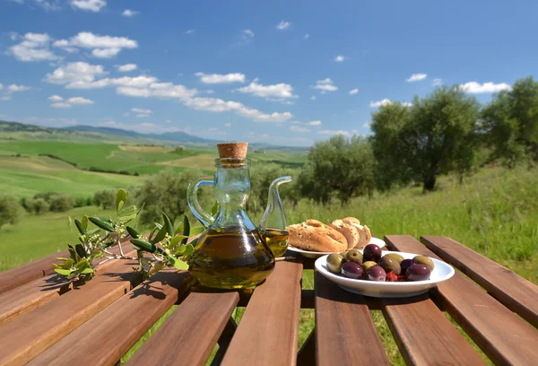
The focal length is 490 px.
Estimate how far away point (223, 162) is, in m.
0.61
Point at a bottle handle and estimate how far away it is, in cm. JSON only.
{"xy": [195, 198], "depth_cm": 65.3}
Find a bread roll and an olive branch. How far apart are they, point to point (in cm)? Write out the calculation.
Bread roll: at (316, 237), depth: about 76.5 cm
Olive branch: at (117, 236), depth: about 70.1 cm
Gap across the image: about 29.5 cm
Depth gap = 76.5 - 70.1 = 6.4 cm
Distance = sqrt(gap across the image^2 + depth gap^2) = sqrt(29.5^2 + 6.4^2) = 30.2 cm
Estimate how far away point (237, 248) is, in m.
0.61
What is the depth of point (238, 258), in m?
0.60
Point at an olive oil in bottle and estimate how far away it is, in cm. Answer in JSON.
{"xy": [230, 258], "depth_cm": 59.4}
